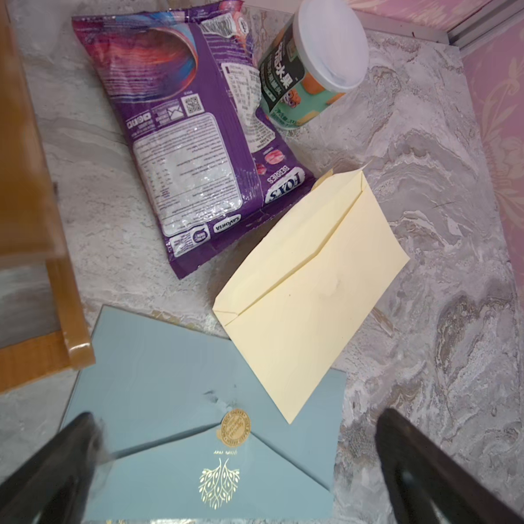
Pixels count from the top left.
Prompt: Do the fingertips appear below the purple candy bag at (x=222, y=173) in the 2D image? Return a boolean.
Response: True.

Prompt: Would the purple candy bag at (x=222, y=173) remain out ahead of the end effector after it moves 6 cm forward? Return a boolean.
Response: True

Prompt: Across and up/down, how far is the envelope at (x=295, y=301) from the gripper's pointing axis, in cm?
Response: To center the envelope at (x=295, y=301) on the tool axis, the gripper moves 5.0 cm right and 6.0 cm down.

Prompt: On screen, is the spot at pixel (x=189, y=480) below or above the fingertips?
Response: In the image, the spot at pixel (x=189, y=480) is below the fingertips.

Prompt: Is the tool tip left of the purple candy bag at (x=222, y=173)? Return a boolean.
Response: False

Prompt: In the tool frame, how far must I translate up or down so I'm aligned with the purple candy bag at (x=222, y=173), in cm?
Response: In the gripper's frame, the vertical correction needed to align with the purple candy bag at (x=222, y=173) is 4.6 cm up.

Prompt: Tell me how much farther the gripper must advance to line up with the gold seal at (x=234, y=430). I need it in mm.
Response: Looking down the gripper's axis, the fingertips are behind the gold seal at (x=234, y=430) by 78 mm.

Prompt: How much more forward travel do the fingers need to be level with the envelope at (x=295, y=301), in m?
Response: Along the gripper's pointing direction, the envelope at (x=295, y=301) lies ahead of the fingertips by 0.151 m.

